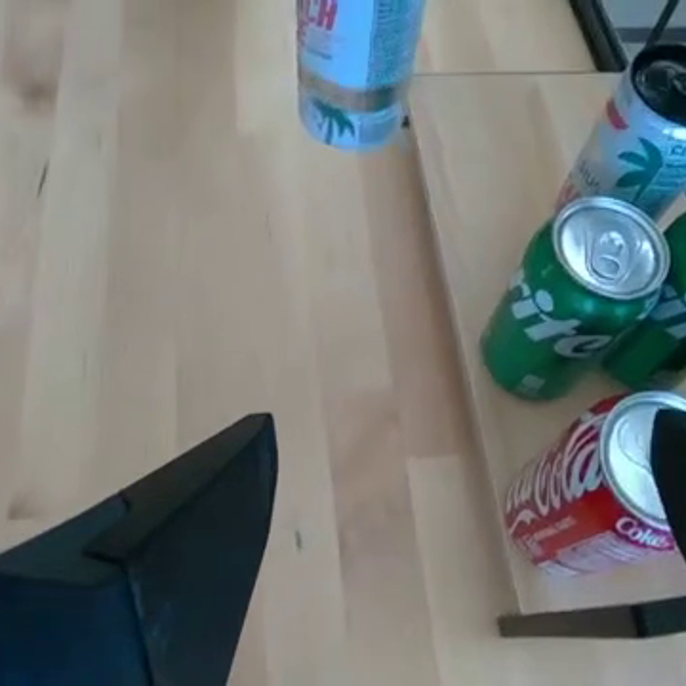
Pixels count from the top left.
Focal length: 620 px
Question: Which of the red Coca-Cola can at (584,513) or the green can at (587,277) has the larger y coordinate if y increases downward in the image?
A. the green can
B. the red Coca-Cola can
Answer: B. the red Coca-Cola can

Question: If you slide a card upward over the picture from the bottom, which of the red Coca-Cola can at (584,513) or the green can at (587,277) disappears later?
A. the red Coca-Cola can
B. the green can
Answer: B. the green can

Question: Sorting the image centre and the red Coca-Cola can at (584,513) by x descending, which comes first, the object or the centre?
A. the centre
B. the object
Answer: B. the object

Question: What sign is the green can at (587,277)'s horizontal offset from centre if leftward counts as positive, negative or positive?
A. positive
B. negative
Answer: B. negative

